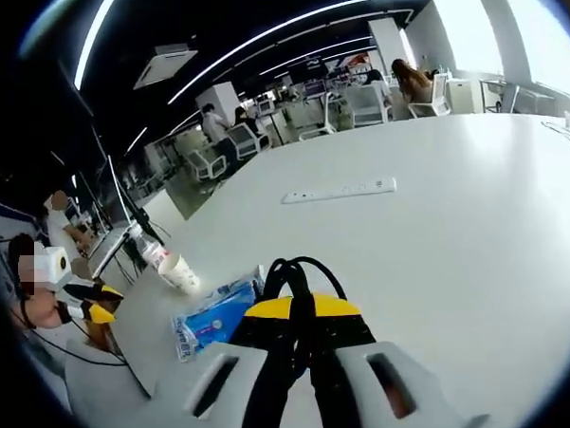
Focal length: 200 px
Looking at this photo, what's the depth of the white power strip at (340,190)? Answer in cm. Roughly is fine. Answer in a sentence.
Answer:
The range from the camera to the white power strip at (340,190) is 48 centimeters.
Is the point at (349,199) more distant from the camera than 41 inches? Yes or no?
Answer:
no
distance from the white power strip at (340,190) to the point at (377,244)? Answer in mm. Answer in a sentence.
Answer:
The Euclidean distance from the white power strip at (340,190) to the point at (377,244) measures 208 millimeters.
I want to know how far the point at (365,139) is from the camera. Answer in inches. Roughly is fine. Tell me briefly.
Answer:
The point at (365,139) sits 28 inches from the camera.
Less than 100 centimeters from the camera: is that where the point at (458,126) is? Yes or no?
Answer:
yes
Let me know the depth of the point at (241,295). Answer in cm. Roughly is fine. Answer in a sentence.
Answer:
From where the picture was taken, the point at (241,295) is about 27 centimeters away.
